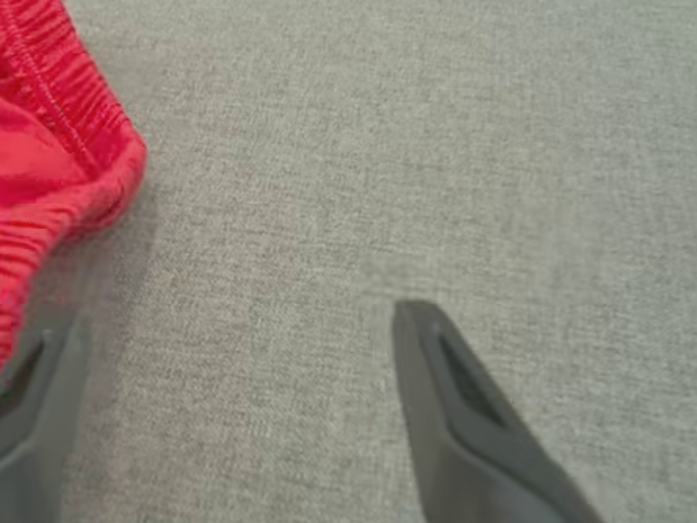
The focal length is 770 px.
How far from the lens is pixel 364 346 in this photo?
0.546 ft

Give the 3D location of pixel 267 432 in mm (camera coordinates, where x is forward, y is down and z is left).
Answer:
(150, 33, 16)

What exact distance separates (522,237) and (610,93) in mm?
72

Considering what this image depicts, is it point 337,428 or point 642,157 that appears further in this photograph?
point 642,157

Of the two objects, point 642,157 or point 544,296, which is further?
point 642,157

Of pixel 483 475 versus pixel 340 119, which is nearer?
pixel 483 475

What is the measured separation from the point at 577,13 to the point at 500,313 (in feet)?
0.479

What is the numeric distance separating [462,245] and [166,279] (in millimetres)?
70

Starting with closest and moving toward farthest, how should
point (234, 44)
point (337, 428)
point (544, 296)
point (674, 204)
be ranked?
point (337, 428)
point (544, 296)
point (674, 204)
point (234, 44)

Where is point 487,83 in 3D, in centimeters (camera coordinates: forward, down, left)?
(23.8, -5.2, -4.0)

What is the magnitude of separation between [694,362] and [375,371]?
66 millimetres

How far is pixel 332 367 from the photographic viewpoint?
0.530 ft

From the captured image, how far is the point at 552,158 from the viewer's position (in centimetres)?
21.5

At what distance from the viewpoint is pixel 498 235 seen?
192 mm

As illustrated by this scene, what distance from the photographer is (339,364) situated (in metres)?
0.162

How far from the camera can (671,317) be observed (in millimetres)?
180

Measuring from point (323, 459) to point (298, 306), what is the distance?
3.7 centimetres

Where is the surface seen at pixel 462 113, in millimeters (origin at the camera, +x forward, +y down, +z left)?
(226, -42, -31)

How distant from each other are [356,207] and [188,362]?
61 mm

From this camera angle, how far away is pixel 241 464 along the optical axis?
0.145m

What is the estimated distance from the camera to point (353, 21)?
261 millimetres

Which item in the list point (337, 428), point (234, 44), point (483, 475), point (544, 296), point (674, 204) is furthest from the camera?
point (234, 44)

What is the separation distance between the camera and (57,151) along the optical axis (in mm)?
180
